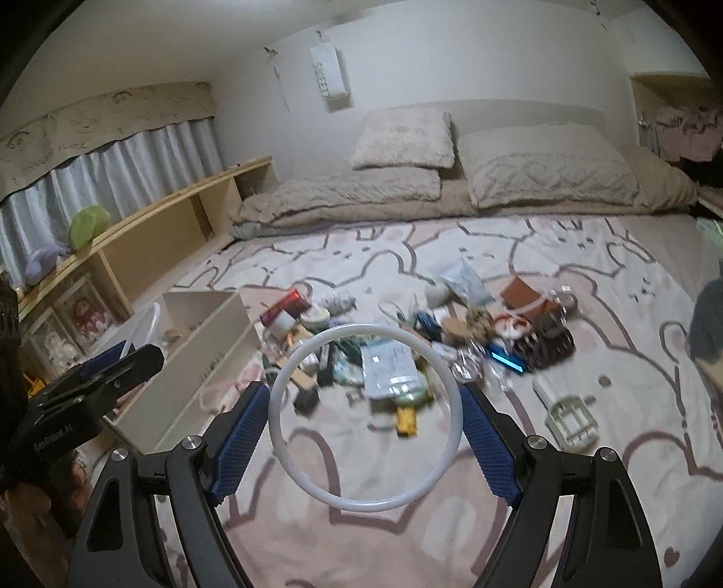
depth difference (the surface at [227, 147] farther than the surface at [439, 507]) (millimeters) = 1067
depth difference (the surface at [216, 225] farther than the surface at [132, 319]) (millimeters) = 756
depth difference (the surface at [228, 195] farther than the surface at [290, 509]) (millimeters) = 852
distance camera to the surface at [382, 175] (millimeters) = 910
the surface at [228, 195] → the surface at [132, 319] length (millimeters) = 847
